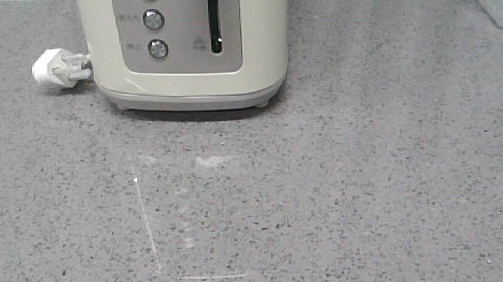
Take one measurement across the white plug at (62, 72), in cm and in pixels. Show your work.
Physical size ≈ 3.2 cm
Endpoints: (62, 48), (62, 88)
Size in pixels = 88 − 48 = 40 px
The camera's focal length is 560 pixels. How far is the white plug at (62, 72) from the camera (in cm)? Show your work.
Depth = focal length × physical size ÷ size in pixels = 560 × 3.2 ÷ 40 = 44.8 cm
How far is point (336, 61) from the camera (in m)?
0.517
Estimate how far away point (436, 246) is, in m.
0.338
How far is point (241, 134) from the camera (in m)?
0.429
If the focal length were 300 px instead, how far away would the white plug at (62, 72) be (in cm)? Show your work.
Depth = focal length × physical size ÷ size in pixels = 300 × 3.2 ÷ 40 = 24.0 cm
